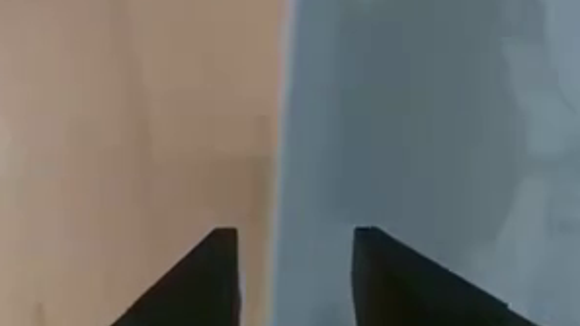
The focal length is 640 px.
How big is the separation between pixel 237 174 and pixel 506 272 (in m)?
0.080

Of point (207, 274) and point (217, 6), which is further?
point (217, 6)

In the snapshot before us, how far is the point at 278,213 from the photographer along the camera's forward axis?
0.619ft

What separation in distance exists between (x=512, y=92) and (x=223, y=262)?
110 mm

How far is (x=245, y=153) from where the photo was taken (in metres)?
0.189

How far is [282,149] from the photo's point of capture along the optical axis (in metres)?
0.186

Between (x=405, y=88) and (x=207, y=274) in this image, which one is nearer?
(x=207, y=274)

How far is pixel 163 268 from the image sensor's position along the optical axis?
19.9 centimetres

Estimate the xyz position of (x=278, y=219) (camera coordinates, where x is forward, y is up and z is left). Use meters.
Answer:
(0.189, -0.017, 0.004)

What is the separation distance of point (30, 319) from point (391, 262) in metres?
0.164

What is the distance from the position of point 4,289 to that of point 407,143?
144 millimetres

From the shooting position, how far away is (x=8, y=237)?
8.24 inches

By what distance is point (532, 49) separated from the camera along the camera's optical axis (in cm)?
16.7

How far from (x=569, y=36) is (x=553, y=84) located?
13mm

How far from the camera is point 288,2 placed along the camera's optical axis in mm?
180

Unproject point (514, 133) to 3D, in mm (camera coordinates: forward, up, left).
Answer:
(171, 8, -59)

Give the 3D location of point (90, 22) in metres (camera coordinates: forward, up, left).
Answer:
(0.194, 0.044, 0.063)

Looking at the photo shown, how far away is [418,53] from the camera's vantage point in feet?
0.568

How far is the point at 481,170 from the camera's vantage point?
0.174 metres
